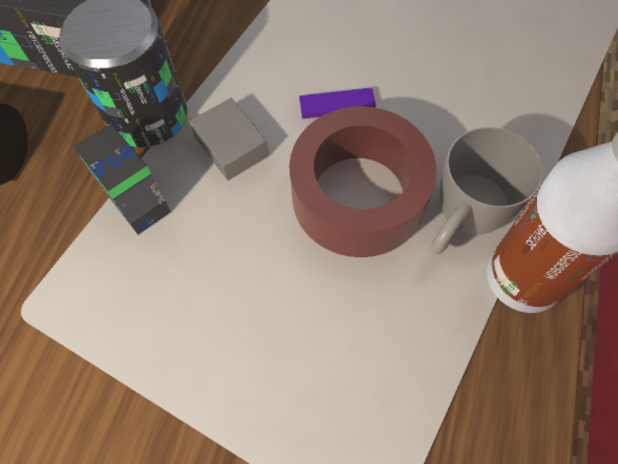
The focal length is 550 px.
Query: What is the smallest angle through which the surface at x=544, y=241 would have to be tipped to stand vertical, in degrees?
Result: 0 deg
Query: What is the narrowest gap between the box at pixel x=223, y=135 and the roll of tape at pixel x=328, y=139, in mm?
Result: 31 mm
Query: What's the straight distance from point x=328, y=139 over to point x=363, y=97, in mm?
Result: 85 mm
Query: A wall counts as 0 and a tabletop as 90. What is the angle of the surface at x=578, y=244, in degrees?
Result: 0 deg
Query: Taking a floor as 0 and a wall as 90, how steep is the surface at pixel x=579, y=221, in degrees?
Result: 65 deg
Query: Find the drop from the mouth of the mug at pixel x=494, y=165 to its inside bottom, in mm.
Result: 58 mm
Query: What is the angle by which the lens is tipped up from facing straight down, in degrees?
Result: 25 deg
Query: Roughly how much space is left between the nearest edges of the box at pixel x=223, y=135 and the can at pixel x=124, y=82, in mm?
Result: 13 mm
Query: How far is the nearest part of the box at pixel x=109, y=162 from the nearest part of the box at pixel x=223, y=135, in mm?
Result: 55 mm
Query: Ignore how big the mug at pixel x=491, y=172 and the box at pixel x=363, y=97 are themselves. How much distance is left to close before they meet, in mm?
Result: 94 mm
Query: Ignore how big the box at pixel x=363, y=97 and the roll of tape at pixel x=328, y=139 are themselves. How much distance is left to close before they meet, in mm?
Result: 29 mm
